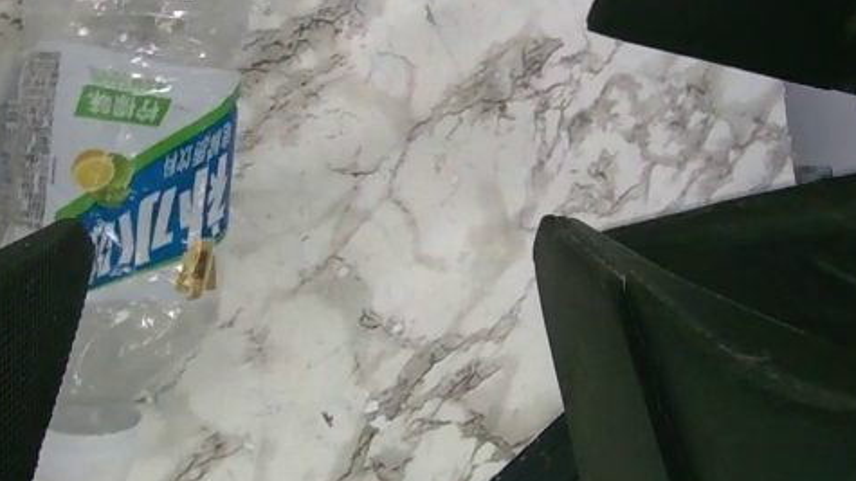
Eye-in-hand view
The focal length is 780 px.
Q1. in the photo, which way should the gripper shift sideways to get in line with the white cap at (85, 460)?
A1. Left.

Q2. If the gripper heads right from where it is now, is it moving away from the blue label?
A2. Yes.

Q3. To place the blue label at the white cap at (85, 460), would a person move it down or up in the picture?
A3. Down.

